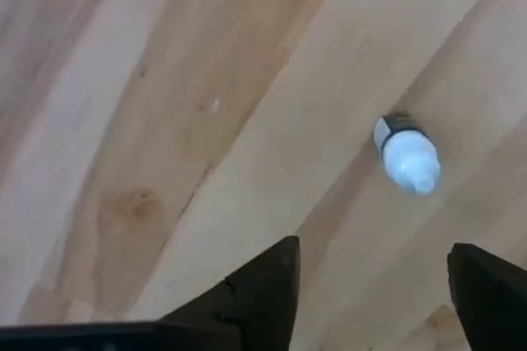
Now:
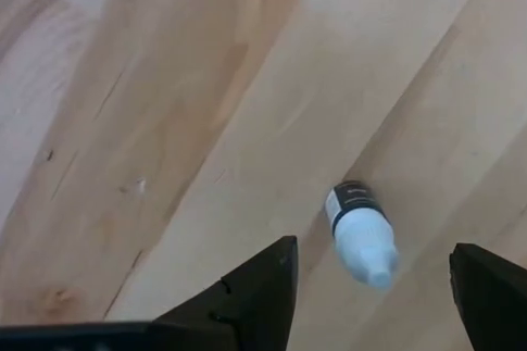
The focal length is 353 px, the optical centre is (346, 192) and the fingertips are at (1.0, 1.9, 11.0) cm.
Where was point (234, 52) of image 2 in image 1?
out of view
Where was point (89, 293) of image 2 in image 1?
[165, 200]
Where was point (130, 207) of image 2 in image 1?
[205, 123]
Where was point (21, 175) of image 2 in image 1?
[120, 88]
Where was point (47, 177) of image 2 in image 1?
[139, 91]
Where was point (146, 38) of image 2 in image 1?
out of view
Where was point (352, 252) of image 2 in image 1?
[400, 164]
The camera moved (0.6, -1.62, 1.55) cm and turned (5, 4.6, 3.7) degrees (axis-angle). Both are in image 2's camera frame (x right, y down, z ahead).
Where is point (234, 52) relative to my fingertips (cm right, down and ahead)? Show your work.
In image 1: out of view, so can't triangulate
Estimated depth ≈ 10.8 cm
Right of the camera = (x − centre x) × depth ÷ focal length = (234 − 346) × 10.8 ÷ 353 = -3.4 cm
Down from the camera = (y − centre y) × depth ÷ focal length = (52 − 192) × 10.8 ÷ 353 = -4.3 cm
Offset = (right, down, depth) − fingertips = (-3.4, -4.3, 10.8) − (1.0, 1.9, 11.0) = (-4.4, -6.2, -0.2) cm
Would closing now pinch that exact spot? no
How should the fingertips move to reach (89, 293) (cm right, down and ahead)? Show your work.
In image 1: (165, 200)
Lens distortion: small
Without the rotation = (165, 200) rotated by (-5, -4.6, -3.7) degrees = (128, 245)
Disparity in y = 245 − 293 = -48 px
Pixels from centre = 245 − 192 = 53 px
Depth = (focal length × move down − pixels from centre × move ahead) ÷ disparity = (353 × (-1.62) − 53 × 1.55) ÷ (-48) = (-571.86 − 82.15) ÷ (-48) = -654.01 ÷ (-48) = 13.6 cm
Right of the camera = (x − centre x) × depth ÷ focal length = (89 − 346) × 13.6 ÷ 353 = -9.9 cm
Down from the camera = (y − centre y) × depth ÷ focal length = (293 − 192) × 13.6 ÷ 353 = 3.9 cm
Offset = (right, down, depth) − fingertips = (-9.9, 3.9, 13.6) − (1.0, 1.9, 11.0) = (-10.9, 2.0, 2.6) cm
Would closing now pinch that exact spot? no
